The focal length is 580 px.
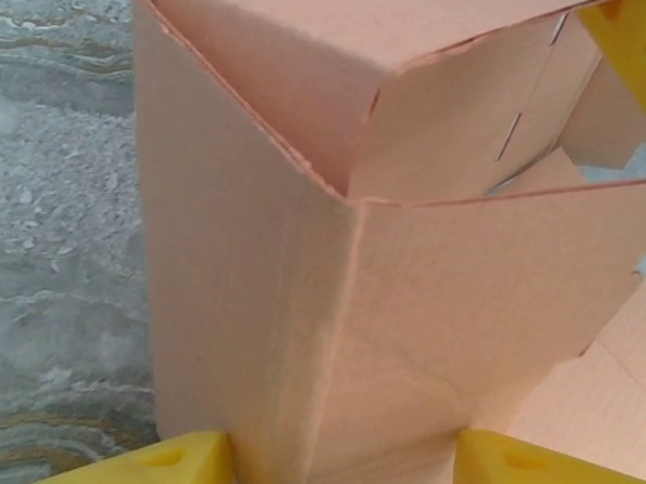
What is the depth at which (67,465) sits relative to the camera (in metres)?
0.123

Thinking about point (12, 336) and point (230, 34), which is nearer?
point (230, 34)

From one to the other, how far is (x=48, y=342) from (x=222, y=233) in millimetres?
83

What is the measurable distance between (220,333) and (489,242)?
0.039 meters

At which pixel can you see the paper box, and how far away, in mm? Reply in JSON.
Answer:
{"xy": [299, 260], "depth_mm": 59}

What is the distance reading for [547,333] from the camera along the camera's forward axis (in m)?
0.087

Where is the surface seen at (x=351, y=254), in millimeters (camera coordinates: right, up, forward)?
(3, -1, 55)

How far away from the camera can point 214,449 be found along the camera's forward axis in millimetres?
84

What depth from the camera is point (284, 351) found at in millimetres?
66

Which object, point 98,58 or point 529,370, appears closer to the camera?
point 529,370

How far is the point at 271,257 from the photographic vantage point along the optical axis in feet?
0.208

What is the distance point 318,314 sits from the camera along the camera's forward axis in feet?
0.199

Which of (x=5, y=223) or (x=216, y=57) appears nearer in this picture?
(x=216, y=57)

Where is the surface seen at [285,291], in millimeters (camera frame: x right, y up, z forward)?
(-4, -5, 62)

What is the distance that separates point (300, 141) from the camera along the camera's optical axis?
0.207ft

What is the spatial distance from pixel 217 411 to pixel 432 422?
3.3cm

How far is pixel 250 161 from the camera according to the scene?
0.062m

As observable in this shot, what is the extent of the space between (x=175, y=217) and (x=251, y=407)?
1.15 inches
